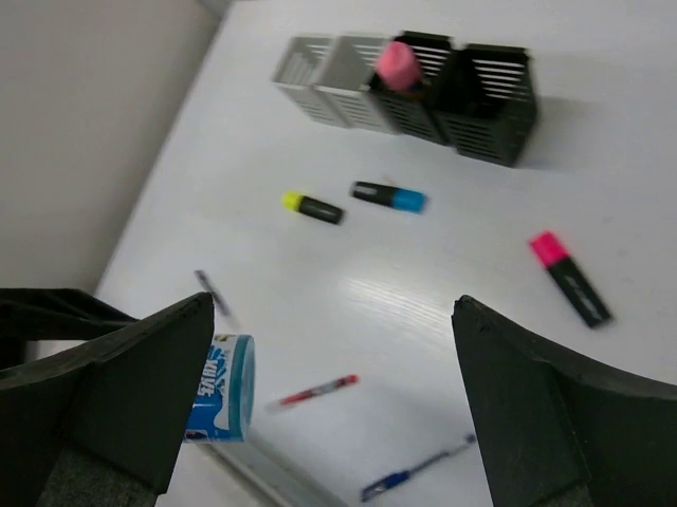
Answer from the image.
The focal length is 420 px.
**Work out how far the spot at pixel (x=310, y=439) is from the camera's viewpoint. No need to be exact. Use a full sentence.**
The distance from the camera to the spot at pixel (x=310, y=439) is 52 centimetres.

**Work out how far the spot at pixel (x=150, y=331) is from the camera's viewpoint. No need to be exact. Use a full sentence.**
The distance from the camera to the spot at pixel (x=150, y=331) is 11 centimetres.

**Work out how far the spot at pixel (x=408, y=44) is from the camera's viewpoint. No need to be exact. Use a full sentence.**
The distance from the camera to the spot at pixel (x=408, y=44) is 49 centimetres.

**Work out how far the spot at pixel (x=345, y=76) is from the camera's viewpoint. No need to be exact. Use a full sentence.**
The distance from the camera to the spot at pixel (x=345, y=76) is 57 centimetres.

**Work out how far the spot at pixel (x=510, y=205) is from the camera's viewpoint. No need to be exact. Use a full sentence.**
The distance from the camera to the spot at pixel (x=510, y=205) is 48 centimetres.

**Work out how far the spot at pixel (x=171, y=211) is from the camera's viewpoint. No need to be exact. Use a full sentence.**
The distance from the camera to the spot at pixel (x=171, y=211) is 79 centimetres.

